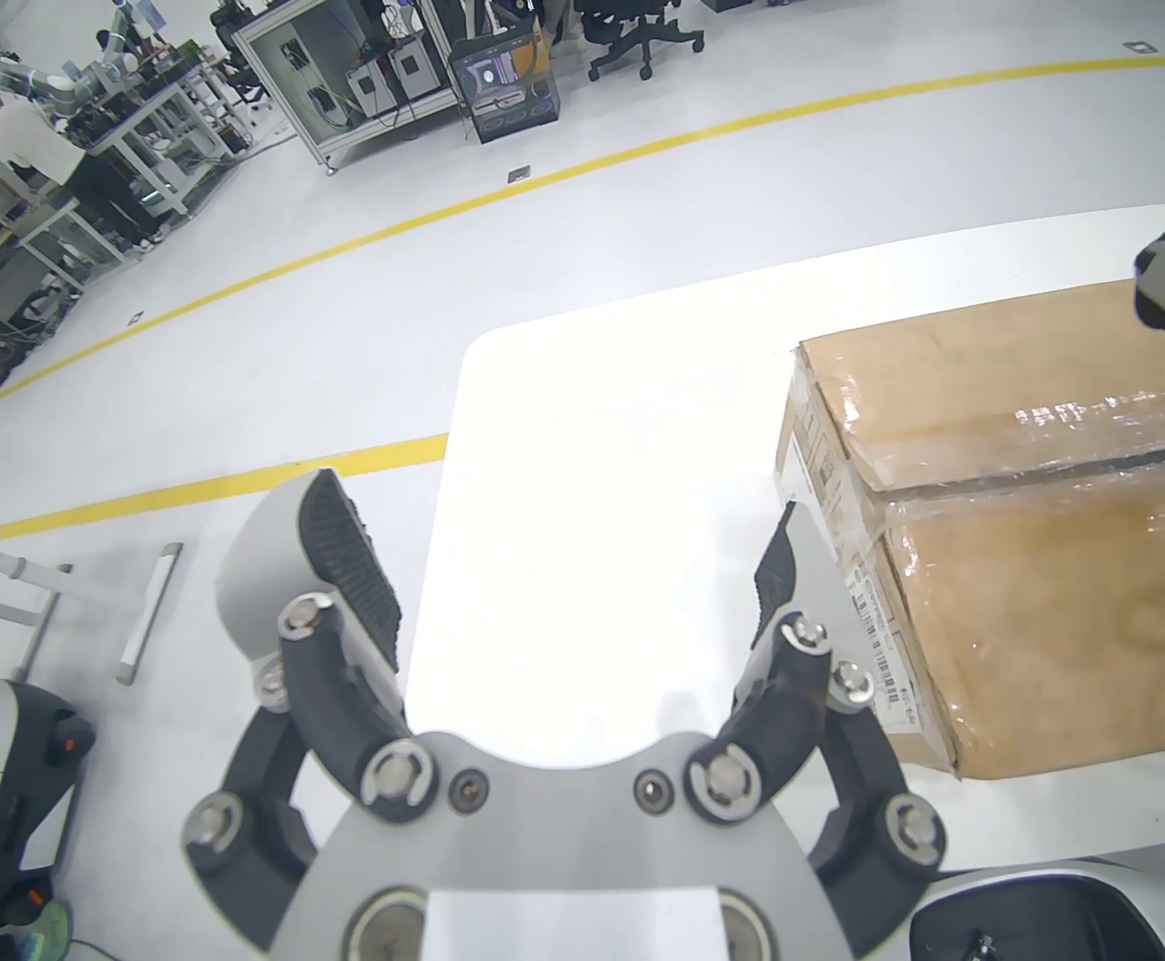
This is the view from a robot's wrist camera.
Hey, how wide's the computer case @ [508, 88] in metres? Leave out the unit.
0.49
Along the viewing direction, how far away is the metal-framed cabinet @ [353, 74] in metres? Leave out the unit.
2.38
